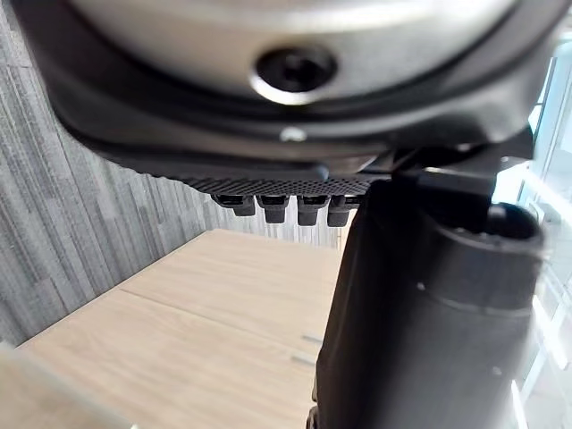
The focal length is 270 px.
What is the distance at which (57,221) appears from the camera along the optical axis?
71.0cm

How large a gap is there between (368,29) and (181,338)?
725 mm

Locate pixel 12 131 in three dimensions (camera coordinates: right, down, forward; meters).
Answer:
(-0.676, -0.235, 0.616)

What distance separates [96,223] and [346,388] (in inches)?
37.21

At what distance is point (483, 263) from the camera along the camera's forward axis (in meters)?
0.044

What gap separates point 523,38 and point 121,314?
2.927ft

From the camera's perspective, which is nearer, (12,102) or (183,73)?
(183,73)

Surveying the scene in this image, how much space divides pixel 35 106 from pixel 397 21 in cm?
94.3

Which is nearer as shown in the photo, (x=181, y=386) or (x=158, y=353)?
(x=181, y=386)

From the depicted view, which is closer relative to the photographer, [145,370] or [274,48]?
[274,48]

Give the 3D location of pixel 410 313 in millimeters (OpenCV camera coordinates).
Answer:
(20, 15, 48)

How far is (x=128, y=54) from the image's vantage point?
4.2cm

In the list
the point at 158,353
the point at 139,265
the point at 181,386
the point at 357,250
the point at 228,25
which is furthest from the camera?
the point at 139,265

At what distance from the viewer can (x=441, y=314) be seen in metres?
0.046

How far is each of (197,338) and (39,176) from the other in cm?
57.6

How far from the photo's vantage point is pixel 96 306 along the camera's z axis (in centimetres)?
76.2

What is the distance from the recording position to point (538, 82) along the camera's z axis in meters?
0.040

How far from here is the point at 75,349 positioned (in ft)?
2.049

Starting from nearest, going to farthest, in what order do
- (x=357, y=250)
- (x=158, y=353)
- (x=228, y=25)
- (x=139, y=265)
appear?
(x=228, y=25)
(x=357, y=250)
(x=158, y=353)
(x=139, y=265)

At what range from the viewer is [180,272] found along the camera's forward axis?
88.4cm

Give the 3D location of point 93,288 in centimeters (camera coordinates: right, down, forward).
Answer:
(-60.5, 17.2, 79.0)

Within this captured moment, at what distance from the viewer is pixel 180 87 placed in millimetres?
44

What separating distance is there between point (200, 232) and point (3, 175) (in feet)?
1.908
